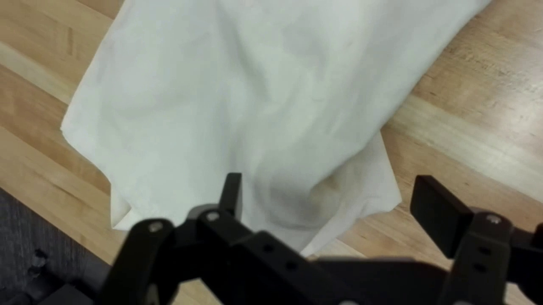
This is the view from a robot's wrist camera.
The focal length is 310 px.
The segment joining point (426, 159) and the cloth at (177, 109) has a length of 0.20 m.
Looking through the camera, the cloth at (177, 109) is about 0.25 m away.
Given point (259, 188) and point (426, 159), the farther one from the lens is point (426, 159).
